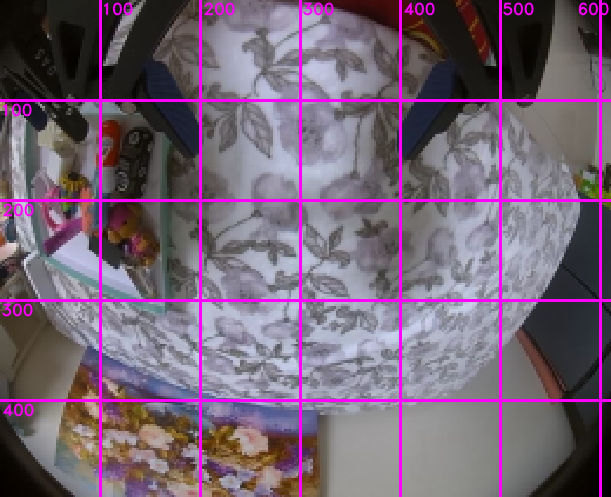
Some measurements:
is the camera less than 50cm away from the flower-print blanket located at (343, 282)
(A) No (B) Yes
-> (B) Yes
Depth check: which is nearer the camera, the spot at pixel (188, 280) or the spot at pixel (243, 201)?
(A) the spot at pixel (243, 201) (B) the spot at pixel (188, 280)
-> (A) the spot at pixel (243, 201)
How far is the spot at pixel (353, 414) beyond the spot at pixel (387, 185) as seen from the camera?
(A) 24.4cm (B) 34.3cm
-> (A) 24.4cm
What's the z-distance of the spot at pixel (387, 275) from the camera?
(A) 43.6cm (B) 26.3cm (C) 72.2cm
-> (B) 26.3cm
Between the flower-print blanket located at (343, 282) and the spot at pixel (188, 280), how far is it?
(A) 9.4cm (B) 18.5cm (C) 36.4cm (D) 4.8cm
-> (B) 18.5cm
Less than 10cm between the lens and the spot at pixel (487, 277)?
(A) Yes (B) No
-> (B) No
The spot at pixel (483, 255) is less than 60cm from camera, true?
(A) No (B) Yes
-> (B) Yes
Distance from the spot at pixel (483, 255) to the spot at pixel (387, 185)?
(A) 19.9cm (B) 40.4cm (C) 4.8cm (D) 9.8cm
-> (A) 19.9cm
